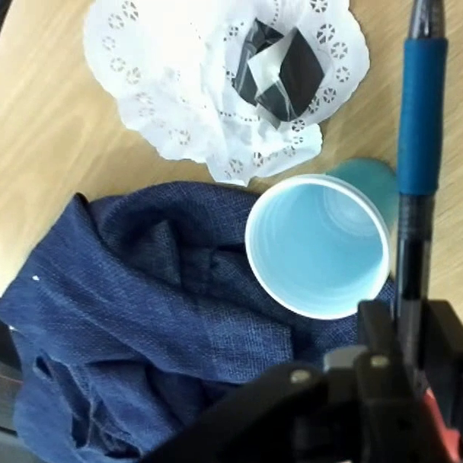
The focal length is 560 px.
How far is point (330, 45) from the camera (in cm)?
42.1
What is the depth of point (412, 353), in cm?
16.2
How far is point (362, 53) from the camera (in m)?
0.413
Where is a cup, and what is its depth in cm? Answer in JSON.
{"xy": [322, 215], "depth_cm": 45.7}
